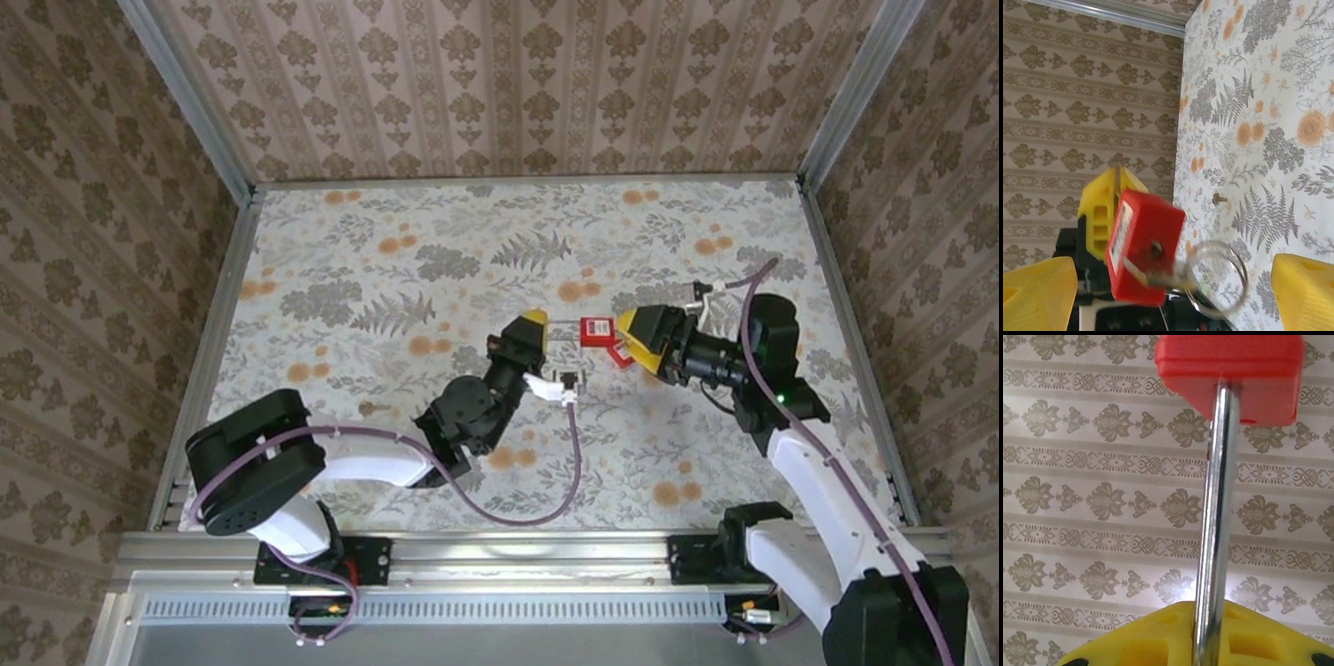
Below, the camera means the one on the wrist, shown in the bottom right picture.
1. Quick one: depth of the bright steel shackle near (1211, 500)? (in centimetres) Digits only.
6.1
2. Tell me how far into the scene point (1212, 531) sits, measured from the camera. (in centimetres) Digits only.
6.1
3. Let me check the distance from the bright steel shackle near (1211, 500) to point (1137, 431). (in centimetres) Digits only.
57.0
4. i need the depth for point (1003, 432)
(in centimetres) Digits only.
65.2
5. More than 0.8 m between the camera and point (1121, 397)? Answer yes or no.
no
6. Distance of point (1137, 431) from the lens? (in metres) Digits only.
0.614
